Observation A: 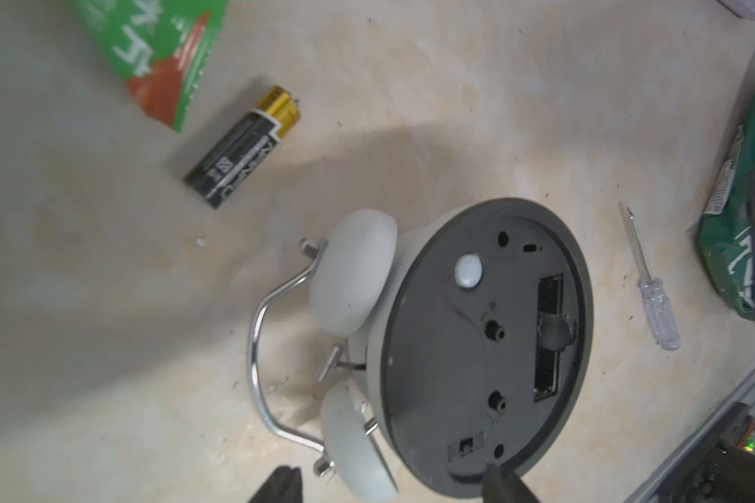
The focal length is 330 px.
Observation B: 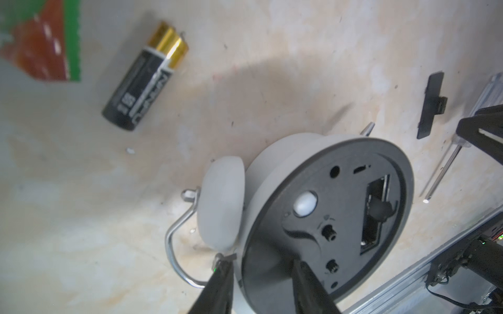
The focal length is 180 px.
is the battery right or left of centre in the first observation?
Left.
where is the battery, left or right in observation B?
Left.
